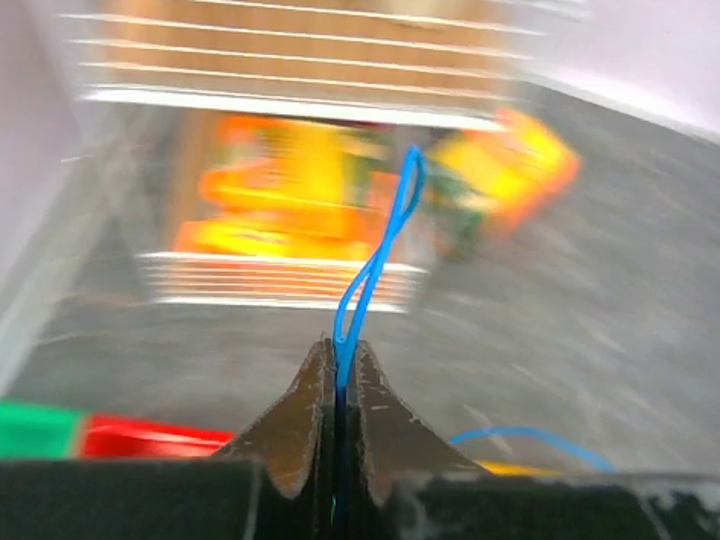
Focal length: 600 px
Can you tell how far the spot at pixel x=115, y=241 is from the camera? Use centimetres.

49.8 cm

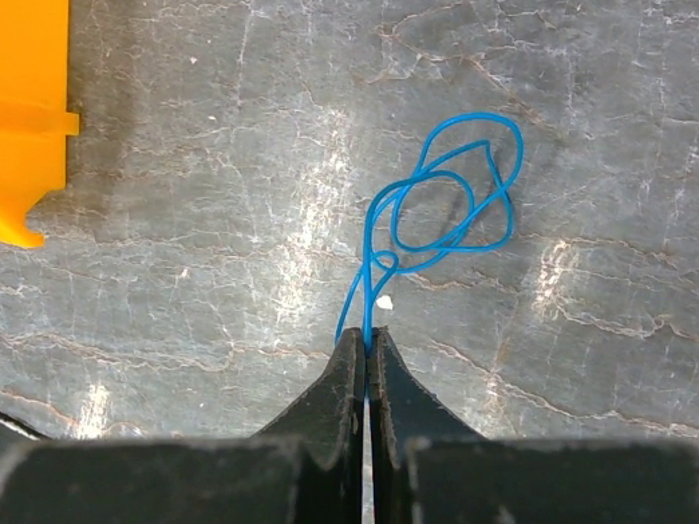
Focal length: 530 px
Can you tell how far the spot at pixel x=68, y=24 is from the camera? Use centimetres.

25.1 cm

